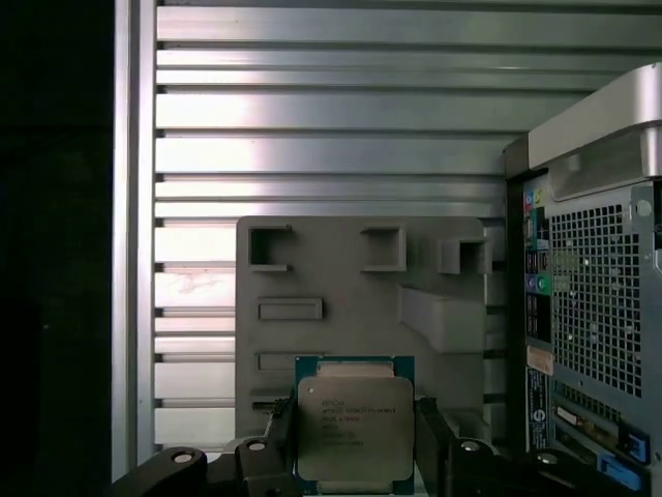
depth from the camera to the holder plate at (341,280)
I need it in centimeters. About 36.0 centimeters.
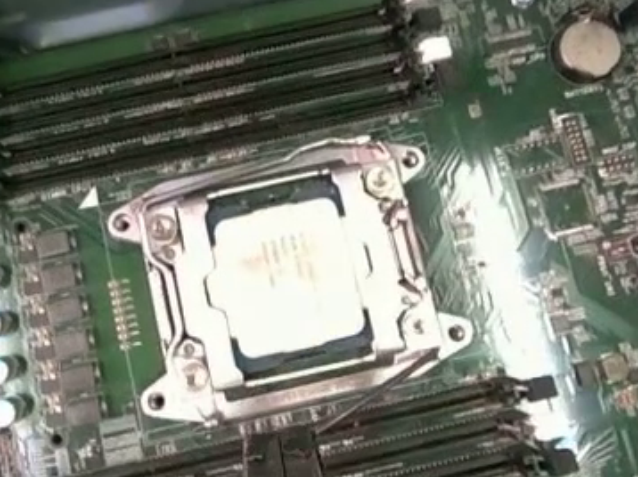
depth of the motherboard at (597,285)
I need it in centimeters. About 23.4 centimeters.
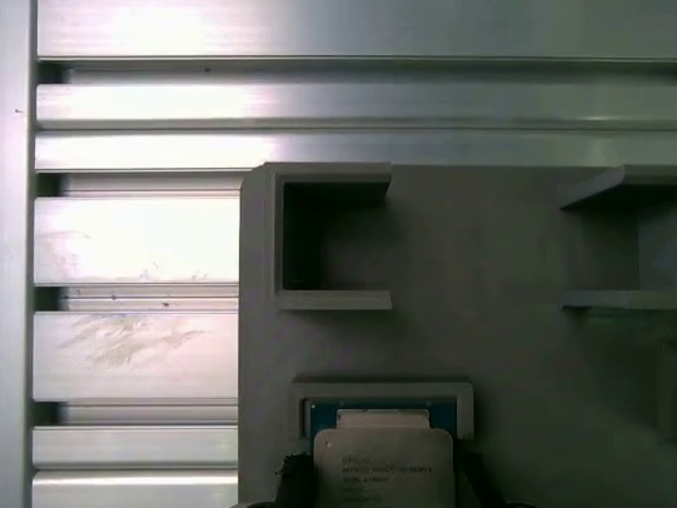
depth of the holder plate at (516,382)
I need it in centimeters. About 16.3 centimeters.
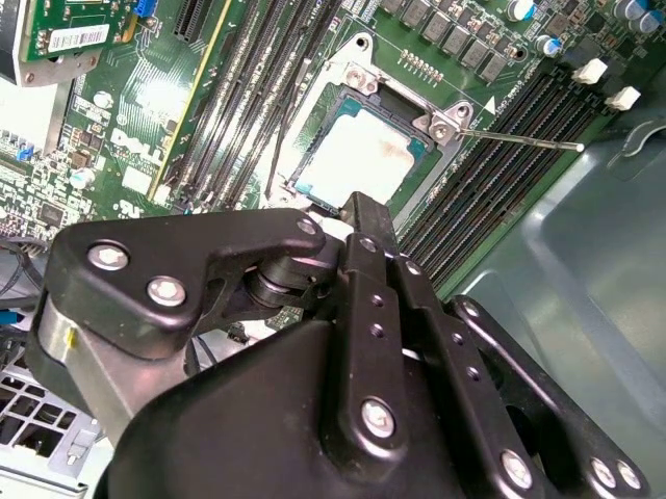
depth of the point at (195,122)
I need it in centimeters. About 18.7 centimeters.
